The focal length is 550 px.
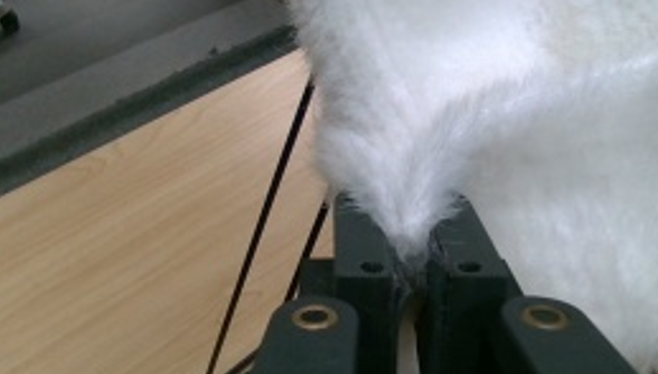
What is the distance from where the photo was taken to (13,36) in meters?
1.62

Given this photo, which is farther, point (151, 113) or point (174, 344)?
point (151, 113)

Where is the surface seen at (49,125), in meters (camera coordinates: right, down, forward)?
(-0.673, -0.147, 1.343)

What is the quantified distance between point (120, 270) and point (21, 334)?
63 mm

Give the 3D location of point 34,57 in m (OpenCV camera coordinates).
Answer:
(-0.814, -0.358, 1.544)

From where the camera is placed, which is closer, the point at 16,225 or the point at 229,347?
the point at 229,347

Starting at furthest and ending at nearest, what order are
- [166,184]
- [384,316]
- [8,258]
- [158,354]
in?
[166,184]
[8,258]
[158,354]
[384,316]

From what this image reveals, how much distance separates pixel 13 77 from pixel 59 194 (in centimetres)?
130.3

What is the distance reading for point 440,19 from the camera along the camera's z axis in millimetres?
105

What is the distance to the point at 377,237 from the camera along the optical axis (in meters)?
0.09

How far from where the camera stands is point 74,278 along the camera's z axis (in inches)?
13.49

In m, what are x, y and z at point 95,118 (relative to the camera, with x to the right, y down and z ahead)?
(-0.569, -0.167, 1.359)

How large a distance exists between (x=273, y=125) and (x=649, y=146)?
0.35m

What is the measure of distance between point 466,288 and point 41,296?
327mm

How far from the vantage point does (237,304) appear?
327 millimetres

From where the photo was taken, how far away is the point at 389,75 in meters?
0.10

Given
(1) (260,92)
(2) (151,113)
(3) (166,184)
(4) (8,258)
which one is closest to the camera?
(4) (8,258)

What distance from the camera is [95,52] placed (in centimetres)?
155.7

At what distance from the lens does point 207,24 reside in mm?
1644

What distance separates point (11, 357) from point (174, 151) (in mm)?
177

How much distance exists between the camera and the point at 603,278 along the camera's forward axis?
11.1 centimetres

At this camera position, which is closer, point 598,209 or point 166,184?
point 598,209

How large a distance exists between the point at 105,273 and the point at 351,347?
0.32 meters
